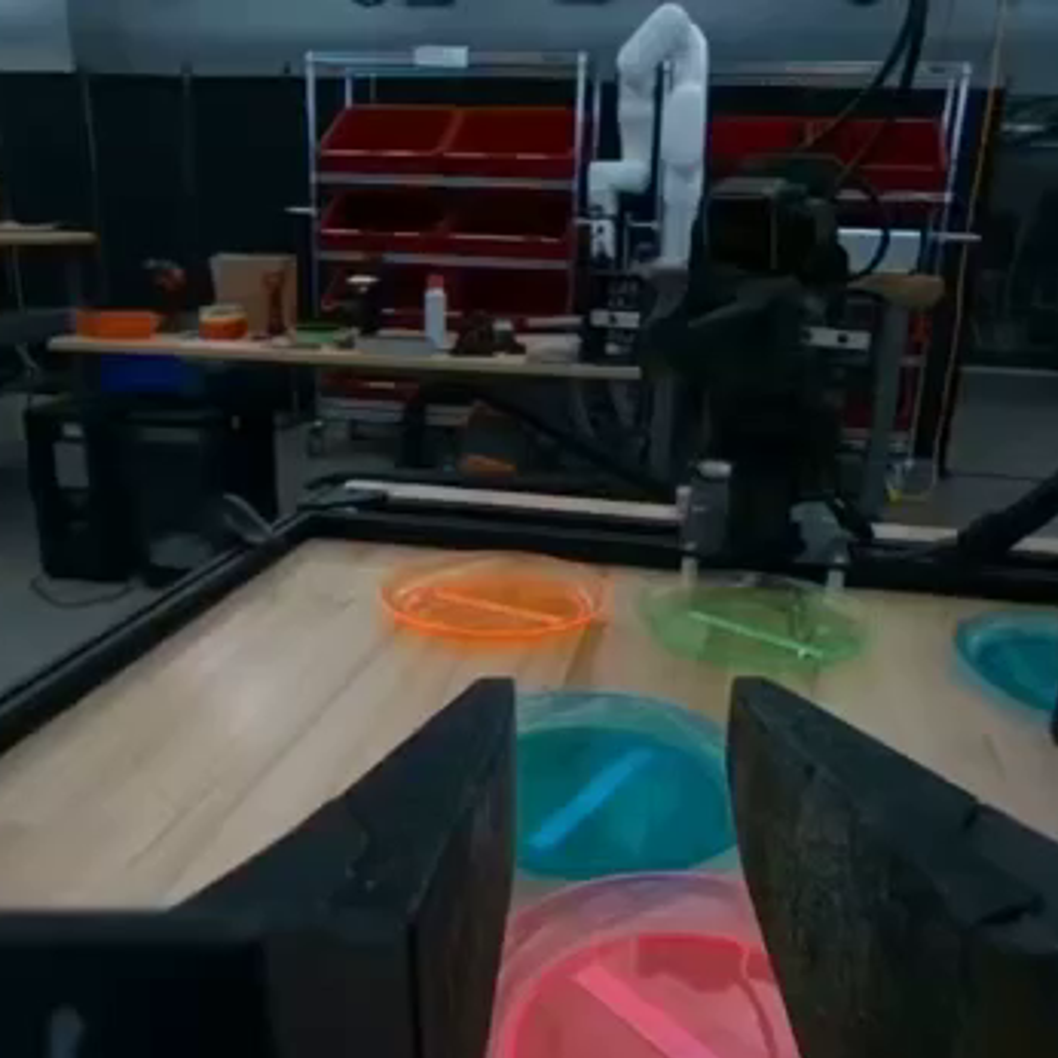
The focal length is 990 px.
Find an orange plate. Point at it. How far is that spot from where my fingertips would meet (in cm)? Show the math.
Where the fingertips would meet: pixel (640, 733), depth: about 11.0 cm
Orange plate: pixel (496, 597), depth: about 68.4 cm
Ahead = object depth - fingertip depth = 68.4 - 11.0 = 57.4 cm
Right of the fingertips: about -4.5 cm
Down from the fingertips: about 0.7 cm
Total distance = sqrt(ahead^2 + right^2 + down^2) = sqrt(57.4^2 + (-4.5)^2 + 0.7^2) = 57.6 cm
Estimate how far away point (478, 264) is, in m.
3.671
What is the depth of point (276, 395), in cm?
319.1
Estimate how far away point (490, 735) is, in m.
0.089
